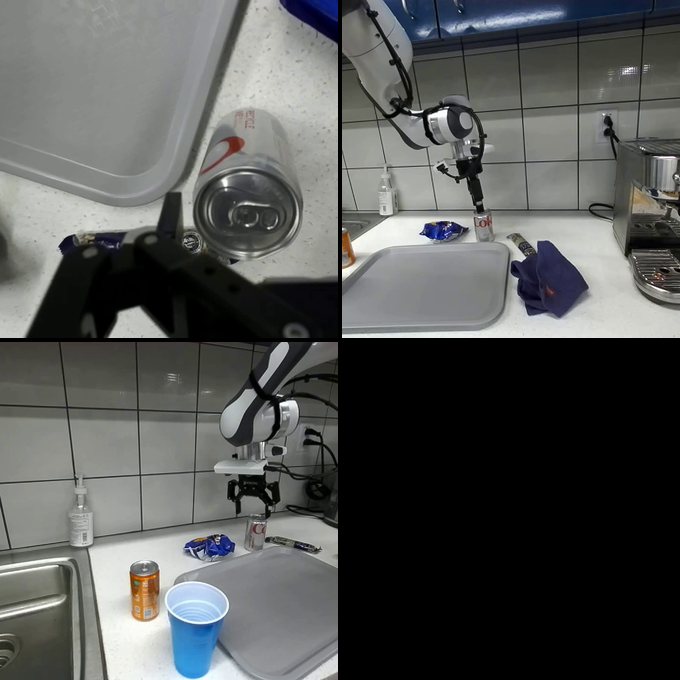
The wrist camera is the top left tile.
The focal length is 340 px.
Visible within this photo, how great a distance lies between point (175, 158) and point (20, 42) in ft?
0.457

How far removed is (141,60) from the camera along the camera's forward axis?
247 mm

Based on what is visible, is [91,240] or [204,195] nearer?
[204,195]

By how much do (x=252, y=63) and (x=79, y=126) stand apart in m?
0.142

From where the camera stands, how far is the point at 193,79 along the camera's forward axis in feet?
0.782

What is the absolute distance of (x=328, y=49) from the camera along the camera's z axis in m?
0.219

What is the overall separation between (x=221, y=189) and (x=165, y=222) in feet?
0.124

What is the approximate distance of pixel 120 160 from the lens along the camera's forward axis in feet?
0.941

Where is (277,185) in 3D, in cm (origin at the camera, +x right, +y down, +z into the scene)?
(4.9, 0.7, 14.9)

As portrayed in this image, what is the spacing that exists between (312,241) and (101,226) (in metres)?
0.189

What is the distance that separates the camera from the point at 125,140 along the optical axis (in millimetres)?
278

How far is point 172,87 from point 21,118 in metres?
0.125

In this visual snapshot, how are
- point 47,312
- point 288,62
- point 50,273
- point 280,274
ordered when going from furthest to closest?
point 50,273 > point 280,274 > point 288,62 > point 47,312

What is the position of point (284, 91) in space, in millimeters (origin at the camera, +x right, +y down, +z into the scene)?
(83, -56, 237)

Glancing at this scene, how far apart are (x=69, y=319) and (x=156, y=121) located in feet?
0.645

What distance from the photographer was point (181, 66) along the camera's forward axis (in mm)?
243

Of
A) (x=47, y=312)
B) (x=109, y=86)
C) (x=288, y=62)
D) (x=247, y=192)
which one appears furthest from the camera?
(x=109, y=86)

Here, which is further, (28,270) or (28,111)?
(28,270)

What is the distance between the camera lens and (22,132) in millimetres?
293

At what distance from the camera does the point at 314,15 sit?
0.570ft

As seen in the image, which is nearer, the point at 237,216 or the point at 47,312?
the point at 47,312

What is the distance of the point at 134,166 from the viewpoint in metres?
0.286

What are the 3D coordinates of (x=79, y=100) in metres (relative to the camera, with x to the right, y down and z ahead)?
(-0.067, -0.052, 0.271)
